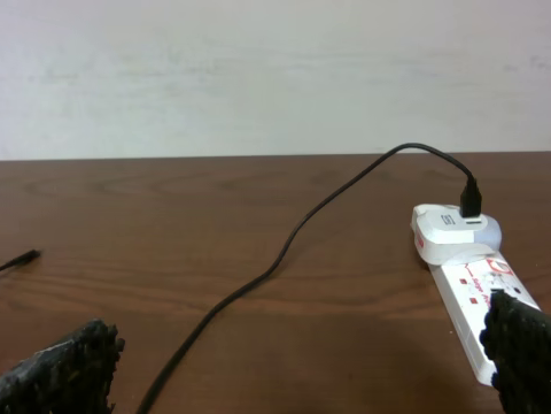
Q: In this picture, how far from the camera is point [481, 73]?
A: About 52.0 centimetres from the camera.
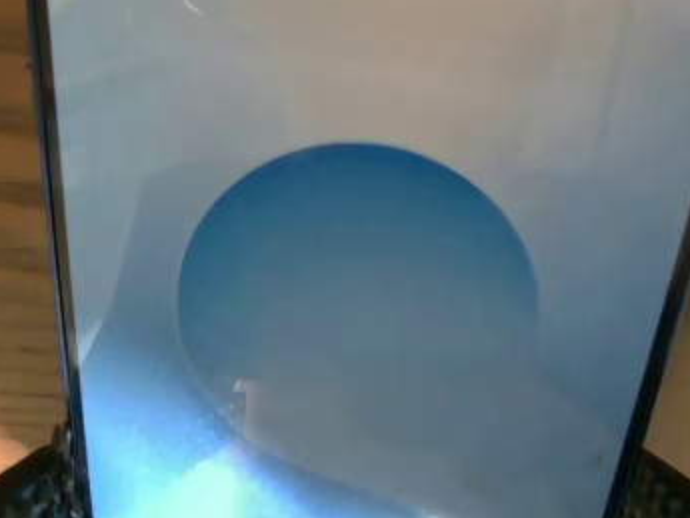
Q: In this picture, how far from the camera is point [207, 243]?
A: About 7.7 centimetres from the camera.
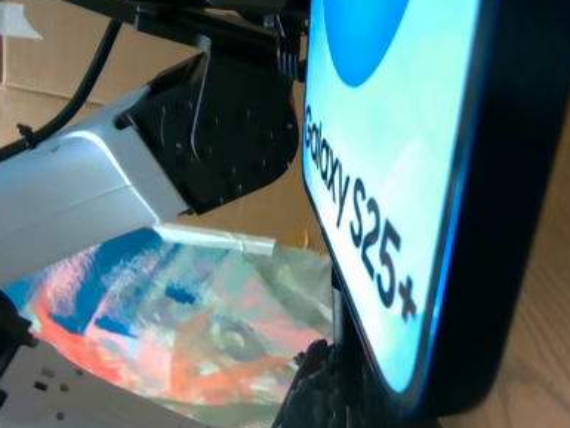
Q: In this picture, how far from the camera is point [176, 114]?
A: About 20.7 centimetres from the camera.
